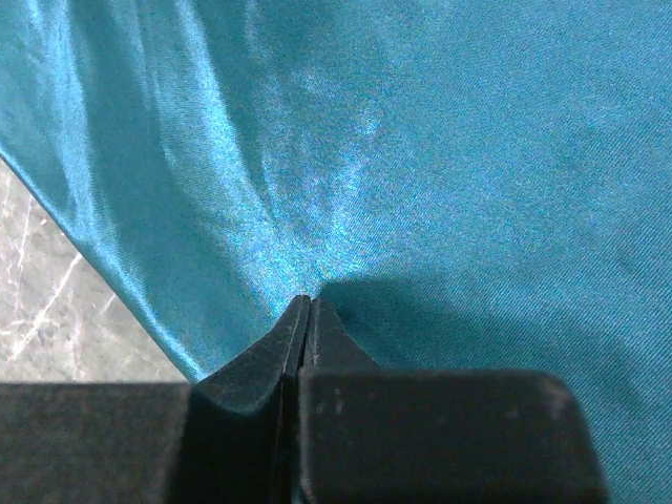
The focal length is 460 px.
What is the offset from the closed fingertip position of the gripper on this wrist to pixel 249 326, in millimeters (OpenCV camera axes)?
(-25, 9, 18)

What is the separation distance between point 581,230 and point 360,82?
0.256 ft

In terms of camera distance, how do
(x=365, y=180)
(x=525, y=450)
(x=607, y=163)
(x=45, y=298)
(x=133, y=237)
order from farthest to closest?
1. (x=45, y=298)
2. (x=133, y=237)
3. (x=365, y=180)
4. (x=607, y=163)
5. (x=525, y=450)

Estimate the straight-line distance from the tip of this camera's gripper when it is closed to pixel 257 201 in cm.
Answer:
4.5

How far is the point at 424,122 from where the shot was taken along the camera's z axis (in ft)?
0.44

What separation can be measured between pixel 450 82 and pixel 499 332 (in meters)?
0.07

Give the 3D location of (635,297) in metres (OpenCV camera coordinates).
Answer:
(0.074, 0.011, 0.112)

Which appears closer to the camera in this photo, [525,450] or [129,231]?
[525,450]

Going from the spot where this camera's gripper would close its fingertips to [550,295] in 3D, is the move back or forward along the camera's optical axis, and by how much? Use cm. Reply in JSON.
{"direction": "back", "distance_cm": 2.9}

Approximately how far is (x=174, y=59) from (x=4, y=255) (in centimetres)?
16.4

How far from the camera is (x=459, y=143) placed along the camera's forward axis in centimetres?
13.1

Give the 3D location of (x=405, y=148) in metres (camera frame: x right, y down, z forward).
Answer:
(0.021, -0.031, 0.139)

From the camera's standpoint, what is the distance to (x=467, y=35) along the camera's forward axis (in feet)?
0.42

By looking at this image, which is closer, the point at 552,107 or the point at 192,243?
the point at 552,107

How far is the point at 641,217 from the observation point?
0.11 m

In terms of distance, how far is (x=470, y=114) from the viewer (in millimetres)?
129

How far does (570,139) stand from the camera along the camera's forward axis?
117 millimetres

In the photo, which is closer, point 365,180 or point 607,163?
point 607,163

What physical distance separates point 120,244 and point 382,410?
0.607 feet

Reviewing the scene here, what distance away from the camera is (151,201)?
0.19 meters

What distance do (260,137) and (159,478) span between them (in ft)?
0.47

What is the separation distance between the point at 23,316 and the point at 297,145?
0.20m

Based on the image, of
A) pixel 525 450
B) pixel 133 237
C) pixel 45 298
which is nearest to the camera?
pixel 525 450

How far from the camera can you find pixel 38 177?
0.22m

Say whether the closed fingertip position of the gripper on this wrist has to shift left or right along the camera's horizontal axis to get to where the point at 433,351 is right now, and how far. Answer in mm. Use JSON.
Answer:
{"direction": "right", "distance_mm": 36}

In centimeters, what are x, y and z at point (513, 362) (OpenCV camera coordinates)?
(4.9, 3.1, 12.7)

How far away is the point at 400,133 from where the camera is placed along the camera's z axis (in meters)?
0.14
